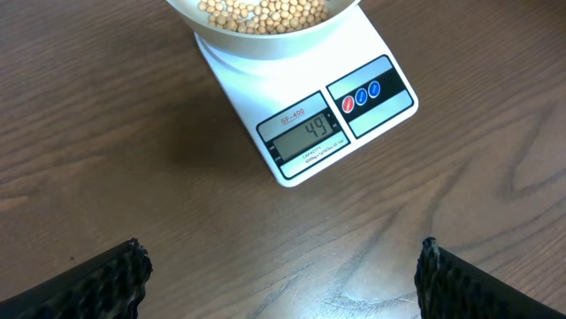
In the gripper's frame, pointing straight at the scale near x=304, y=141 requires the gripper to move down.
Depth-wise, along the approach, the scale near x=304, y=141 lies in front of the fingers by 163 millimeters.
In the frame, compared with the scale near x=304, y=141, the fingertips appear lower.
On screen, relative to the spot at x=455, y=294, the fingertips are higher.
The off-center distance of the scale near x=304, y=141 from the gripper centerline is 17 millimeters right.
